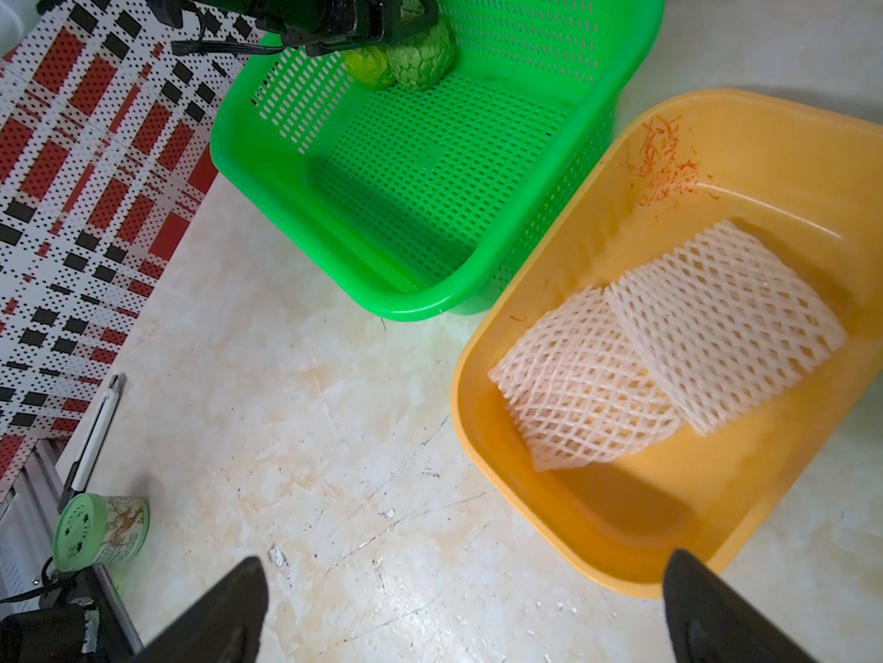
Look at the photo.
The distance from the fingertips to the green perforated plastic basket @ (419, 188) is 36.1 centimetres.
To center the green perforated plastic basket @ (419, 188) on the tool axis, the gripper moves 4.0 centimetres left and 4.7 centimetres up.
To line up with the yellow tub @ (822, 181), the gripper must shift right.
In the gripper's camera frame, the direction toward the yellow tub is up.
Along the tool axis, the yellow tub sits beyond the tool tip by 17.8 centimetres.
